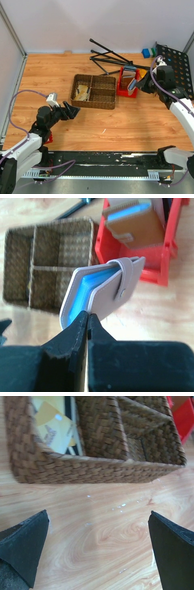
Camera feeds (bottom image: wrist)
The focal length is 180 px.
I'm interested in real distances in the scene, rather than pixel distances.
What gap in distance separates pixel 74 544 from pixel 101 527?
4.9cm

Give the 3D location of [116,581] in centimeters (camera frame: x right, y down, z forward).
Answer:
(2.8, 12.4, 24.3)

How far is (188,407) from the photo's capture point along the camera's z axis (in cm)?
40.6

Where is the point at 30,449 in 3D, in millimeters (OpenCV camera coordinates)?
(-56, -37, 150)

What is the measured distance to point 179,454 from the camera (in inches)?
11.93

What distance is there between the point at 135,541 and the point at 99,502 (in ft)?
0.300

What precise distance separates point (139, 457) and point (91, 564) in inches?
8.90

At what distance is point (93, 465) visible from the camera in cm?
18.3

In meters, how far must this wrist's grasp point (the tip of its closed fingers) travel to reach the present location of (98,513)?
0.106

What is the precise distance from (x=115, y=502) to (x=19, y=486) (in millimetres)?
145

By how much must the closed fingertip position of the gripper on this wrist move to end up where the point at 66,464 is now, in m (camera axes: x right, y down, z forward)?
(-0.030, -0.046, 0.015)

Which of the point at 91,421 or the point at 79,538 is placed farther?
the point at 91,421

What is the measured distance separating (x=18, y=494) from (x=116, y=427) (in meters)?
0.139

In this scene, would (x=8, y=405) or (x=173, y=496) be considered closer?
(x=8, y=405)

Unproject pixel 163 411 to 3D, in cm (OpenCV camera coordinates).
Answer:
(12.4, -15.3, 32.3)

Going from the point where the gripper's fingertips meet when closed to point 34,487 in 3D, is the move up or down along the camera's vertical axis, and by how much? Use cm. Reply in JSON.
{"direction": "up", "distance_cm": 2.5}

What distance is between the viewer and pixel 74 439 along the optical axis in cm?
25.4

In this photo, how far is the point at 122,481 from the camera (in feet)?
0.924

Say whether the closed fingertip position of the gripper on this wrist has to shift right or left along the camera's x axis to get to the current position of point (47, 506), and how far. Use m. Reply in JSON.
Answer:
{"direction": "left", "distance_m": 0.061}

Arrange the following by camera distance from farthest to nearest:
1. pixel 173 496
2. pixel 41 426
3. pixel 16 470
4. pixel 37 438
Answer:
pixel 173 496 → pixel 41 426 → pixel 16 470 → pixel 37 438

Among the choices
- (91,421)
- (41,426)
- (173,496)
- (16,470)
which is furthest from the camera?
(173,496)

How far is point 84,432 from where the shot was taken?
0.268 meters

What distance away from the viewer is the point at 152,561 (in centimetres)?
29.6

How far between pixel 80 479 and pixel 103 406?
10.2 cm

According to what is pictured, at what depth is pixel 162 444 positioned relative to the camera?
1.093ft

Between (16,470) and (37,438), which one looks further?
(16,470)

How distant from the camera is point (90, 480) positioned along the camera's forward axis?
23.1cm
